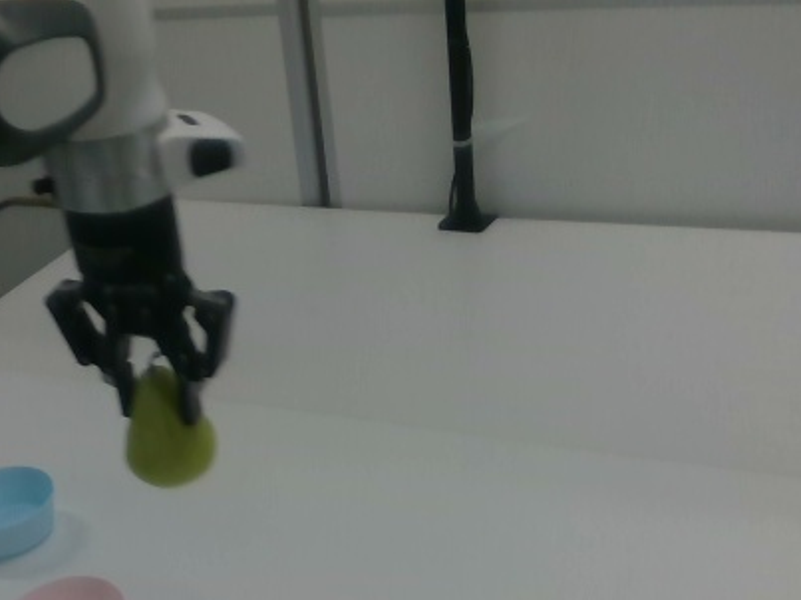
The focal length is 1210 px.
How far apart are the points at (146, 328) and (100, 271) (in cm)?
6.4
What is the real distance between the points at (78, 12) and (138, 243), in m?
0.155
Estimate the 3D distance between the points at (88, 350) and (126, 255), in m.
0.111
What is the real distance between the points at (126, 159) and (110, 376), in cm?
18.6
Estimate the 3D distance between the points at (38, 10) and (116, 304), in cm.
22.3
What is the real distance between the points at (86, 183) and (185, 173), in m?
0.067
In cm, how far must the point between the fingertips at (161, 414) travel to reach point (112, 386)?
4.2
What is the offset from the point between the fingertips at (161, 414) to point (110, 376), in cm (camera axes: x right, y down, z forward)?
-3.6, -2.7, -2.1
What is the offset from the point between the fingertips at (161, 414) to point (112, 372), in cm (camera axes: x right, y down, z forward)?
-3.4, -2.9, -2.5
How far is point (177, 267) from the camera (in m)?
0.820
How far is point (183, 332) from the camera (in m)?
0.862
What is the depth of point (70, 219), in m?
0.795
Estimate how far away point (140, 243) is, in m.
0.790
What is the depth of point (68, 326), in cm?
87.0
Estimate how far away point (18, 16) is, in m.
0.655
